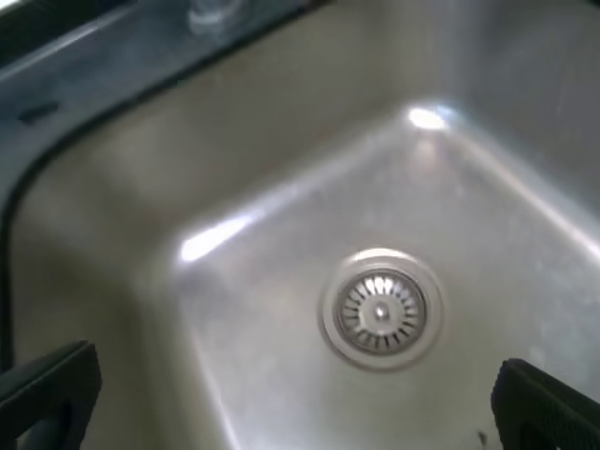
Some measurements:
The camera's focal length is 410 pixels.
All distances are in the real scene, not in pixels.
how far apart pixel (128, 83) and pixel (170, 258)
Tell me briefly. Answer: Looks like 6.6 in.
Find the distance between the drain located at (381, 309) and the camera. Answer in a sentence. Answer: I'd say 13.9 in.
Checking: how far is pixel (128, 83) from my camera right now? Tell me briefly. Answer: Around 12.5 in.
